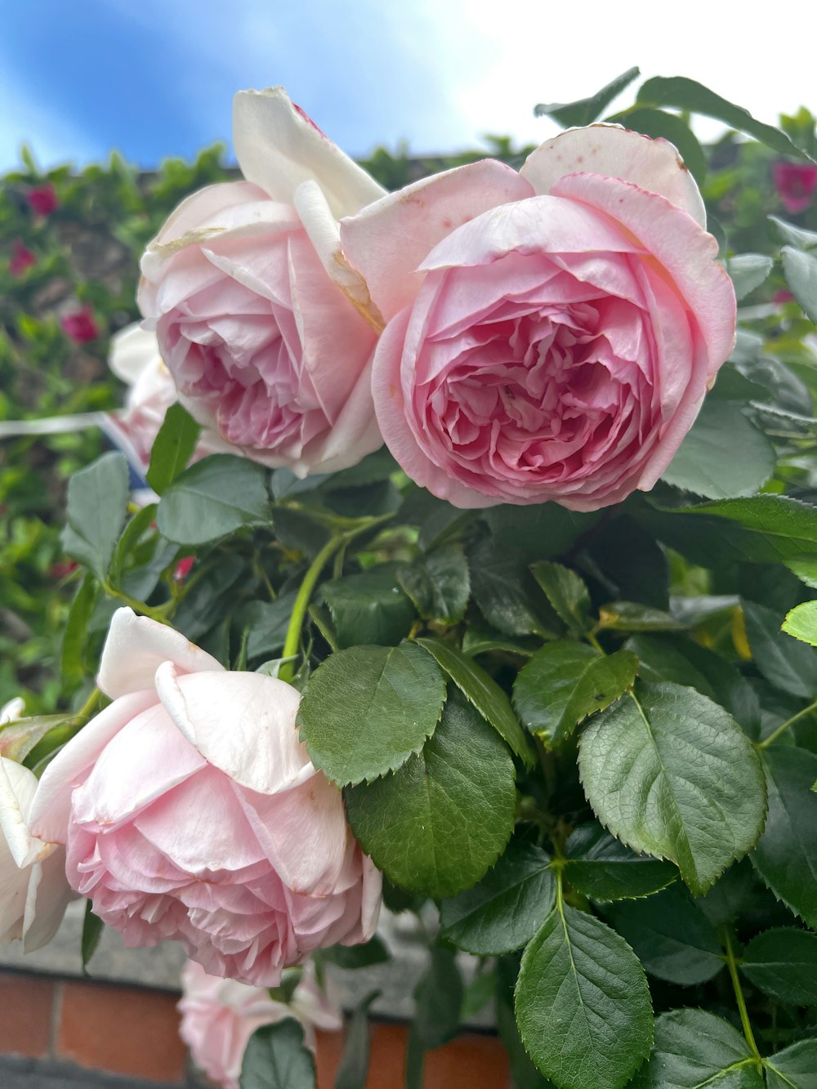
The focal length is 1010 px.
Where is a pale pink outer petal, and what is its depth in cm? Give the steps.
Position in the image: (400, 425)
Opposite edges: (378, 342), (454, 506)
Span in pixels = sqrt((454 - 378)**2 + (506 - 342)**2) = 181 px
True span ~ 5.1 cm
Distance from the camera = focal length * true span / span in pixels = 1010 * 5.1 / 181 = 28.5 cm
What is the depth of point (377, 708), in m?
0.273
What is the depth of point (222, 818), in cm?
25.6
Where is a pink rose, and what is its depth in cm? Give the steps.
Position in the image: (544, 321)
Opposite edges: (417, 481), (678, 158)
Span in pixels = sqrt((678 - 417)**2 + (481 - 158)**2) = 415 px
True span ~ 11.0 cm
Distance from the camera = focal length * true span / span in pixels = 1010 * 11.0 / 415 = 26.8 cm
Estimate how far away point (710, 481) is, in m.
0.306
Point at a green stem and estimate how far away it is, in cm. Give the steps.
Position in the image: (740, 997)
Opposite edges: (724, 927), (758, 1069)
Span in pixels = sqrt((758 - 724)**2 + (1069 - 927)**2) = 146 px
True span ~ 4.4 cm
Distance from the camera = focal length * true span / span in pixels = 1010 * 4.4 / 146 = 30.4 cm
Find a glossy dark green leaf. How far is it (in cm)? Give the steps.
Position in the image: (440, 808)
Opposite edges: (395, 882), (490, 728)
Span in pixels = sqrt((490 - 395)**2 + (882 - 728)**2) = 181 px
True span ~ 4.8 cm
Distance from the camera = focal length * true span / span in pixels = 1010 * 4.8 / 181 = 26.8 cm
